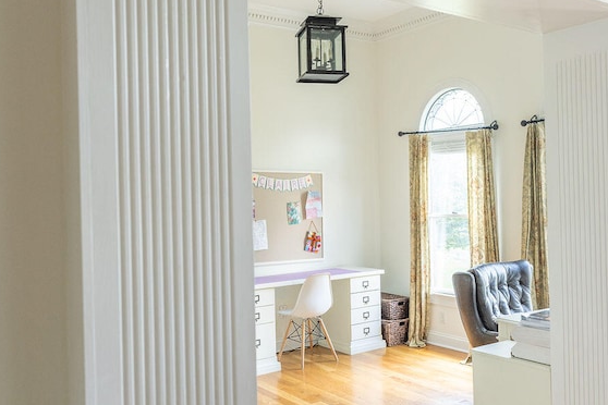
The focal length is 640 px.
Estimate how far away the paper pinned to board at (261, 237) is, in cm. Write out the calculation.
Opposite edges: (259, 219), (261, 251)
Real size ≈ 29.4 cm
Size in pixels = sqrt((261 - 259)^2 + (251 - 219)^2) = 32 px
Distance = focal length * real size / size in pixels = 640 * 29.4 / 32 = 588.0 cm
